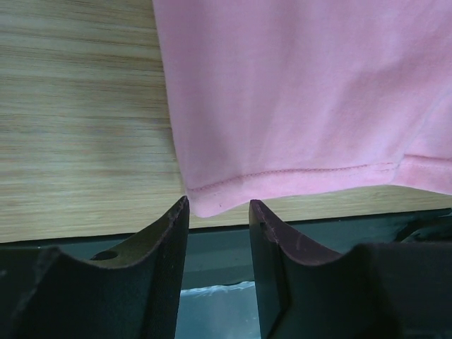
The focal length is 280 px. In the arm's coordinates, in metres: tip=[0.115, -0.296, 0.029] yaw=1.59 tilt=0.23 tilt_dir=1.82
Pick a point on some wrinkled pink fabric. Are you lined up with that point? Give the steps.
Wrinkled pink fabric: at (299, 97)
Spot straight below the gripper: (215, 187)
Error right in the picture ≈ 0.040 m
Error up in the picture ≈ 0.052 m
Picture right, in the arm's axes = (cos(yaw), sin(yaw)) = (cos(1.59), sin(1.59)) = (-0.019, 1.000)
Picture up, in the arm's axes = (-sin(yaw), cos(yaw)) = (-1.000, -0.019)
Move = error right × picture right + error up × picture up = 0.040 × (-0.019, 1.000) + 0.052 × (-1.000, -0.019) = (-0.053, 0.039) m
Goal = tip + move = (0.115, -0.296) + (-0.053, 0.039) = (0.062, -0.257) m
Distance to move = √((-0.053)² + 0.039²) = 0.066 m
Lined up (within 0.02 m)? 0.066 ≥ 0.02, so no
